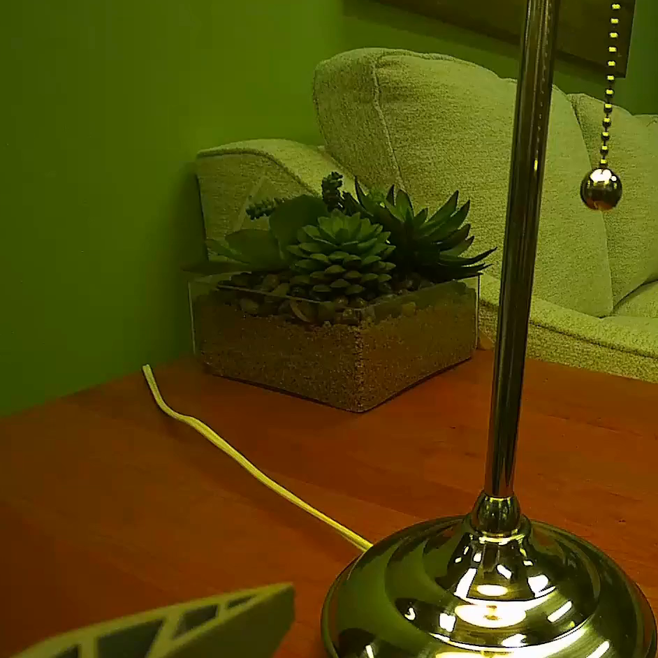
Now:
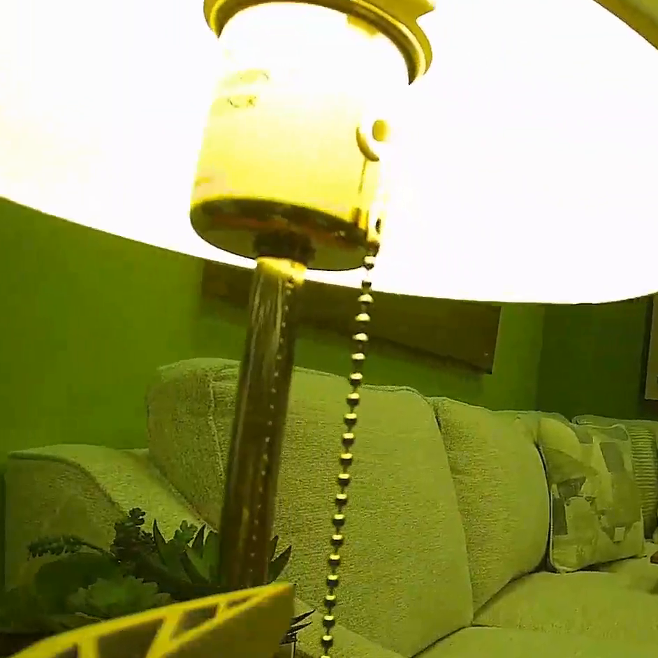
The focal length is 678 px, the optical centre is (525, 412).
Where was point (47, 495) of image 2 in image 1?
[241, 184]
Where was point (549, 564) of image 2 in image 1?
out of view
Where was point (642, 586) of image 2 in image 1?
out of view
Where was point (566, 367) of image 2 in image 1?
out of view
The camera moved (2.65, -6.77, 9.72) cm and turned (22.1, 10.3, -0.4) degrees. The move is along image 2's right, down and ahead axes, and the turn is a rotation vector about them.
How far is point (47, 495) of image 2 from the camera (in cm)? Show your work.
In image 1: (241, 184)
Lens distortion: too large to triangulate
Estimated depth ~ 73.9 cm
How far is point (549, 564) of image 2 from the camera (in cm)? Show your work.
In image 1: out of view, so can't triangulate
Estimated depth ~ 186.1 cm
